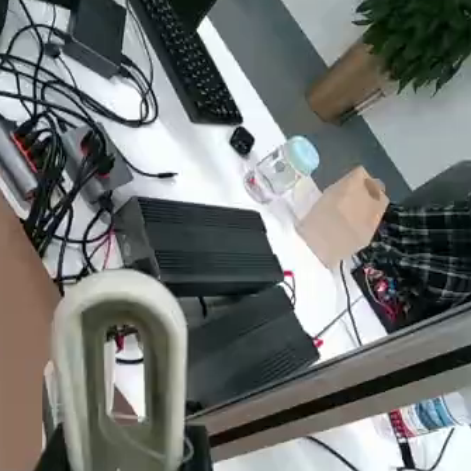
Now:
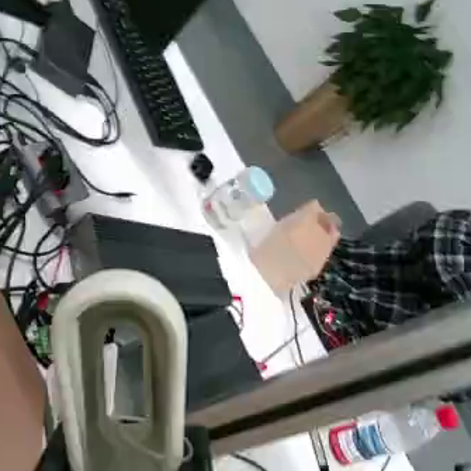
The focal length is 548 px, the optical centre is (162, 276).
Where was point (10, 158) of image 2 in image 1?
[54, 146]
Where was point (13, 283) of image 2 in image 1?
[64, 272]
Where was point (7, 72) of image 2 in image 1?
[42, 58]
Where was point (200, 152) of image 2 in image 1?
[239, 126]
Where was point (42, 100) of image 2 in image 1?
[79, 84]
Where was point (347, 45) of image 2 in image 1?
[380, 2]
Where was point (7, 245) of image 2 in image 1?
[56, 234]
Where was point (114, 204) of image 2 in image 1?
[158, 185]
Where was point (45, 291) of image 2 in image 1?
hidden
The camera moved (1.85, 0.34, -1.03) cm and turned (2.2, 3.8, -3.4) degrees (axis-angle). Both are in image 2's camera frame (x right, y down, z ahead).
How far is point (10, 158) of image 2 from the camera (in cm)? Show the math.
Match in image 1: (54, 146)
Lens distortion: small
Corrected for the turn = (54, 146) rotated by (-2.2, -3.8, 3.4) degrees = (24, 159)
Disparity in x = 24 - 10 = 14 px
Pixels from centre = 24 - 162 = -138 px
Depth = (focal length · move right - pixels from centre · move ahead) / disparity = (548 · 1.85 - (-138) · (-1.03)) / 14 = (1013.8 - 142.14) / 14 = 871.66 / 14 = 62.3 cm
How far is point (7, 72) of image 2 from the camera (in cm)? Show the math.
Match in image 1: (42, 58)
Lens distortion: small
Corrected for the turn = (42, 58) rotated by (-2.2, -3.8, 3.4) degrees = (18, 71)
Disparity in x = 18 - 7 = 11 px
Pixels from centre = 18 - 162 = -144 px
Depth = (focal length · move right - pixels from centre · move ahead) / disparity = (548 · 1.85 - (-144) · (-1.03)) / 11 = (1013.8 - 148.32) / 11 = 865.48 / 11 = 78.7 cm
